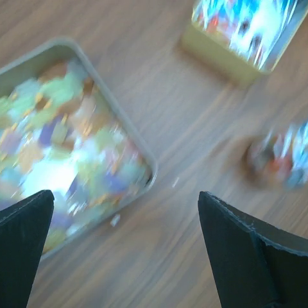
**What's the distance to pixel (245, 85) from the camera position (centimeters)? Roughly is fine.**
I'd estimate 34cm.

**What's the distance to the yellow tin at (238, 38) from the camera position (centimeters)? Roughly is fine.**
I'd estimate 33cm.

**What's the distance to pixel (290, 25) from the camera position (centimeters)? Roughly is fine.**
I'd estimate 33cm.

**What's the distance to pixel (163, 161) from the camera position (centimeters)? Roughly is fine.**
I'd estimate 32cm.

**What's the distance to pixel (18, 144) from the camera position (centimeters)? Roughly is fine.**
I'd estimate 29cm.

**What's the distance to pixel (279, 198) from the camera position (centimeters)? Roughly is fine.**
I'd estimate 33cm.

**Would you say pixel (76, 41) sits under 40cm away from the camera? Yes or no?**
yes

